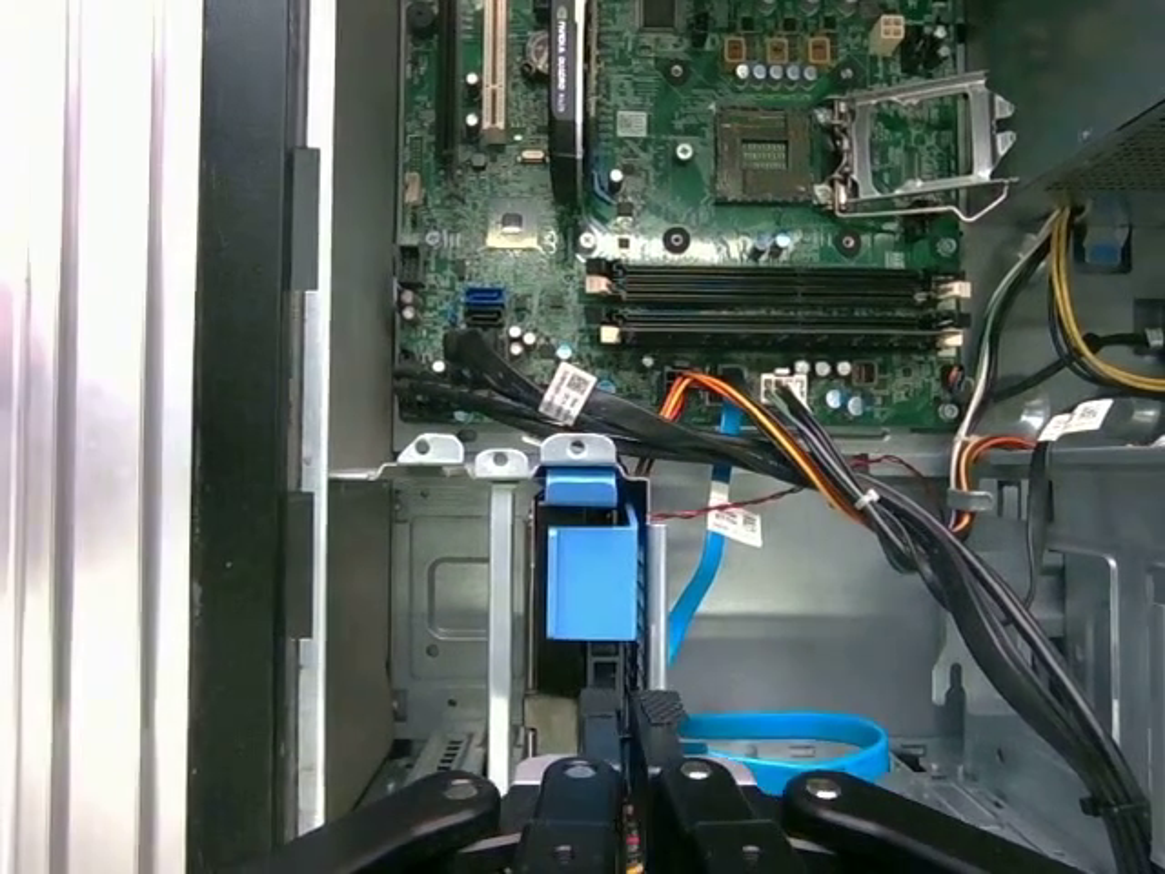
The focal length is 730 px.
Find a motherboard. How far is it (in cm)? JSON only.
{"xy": [638, 177], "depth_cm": 31.3}
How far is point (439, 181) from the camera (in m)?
0.312
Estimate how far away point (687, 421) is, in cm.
28.8
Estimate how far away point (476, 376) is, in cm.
26.3
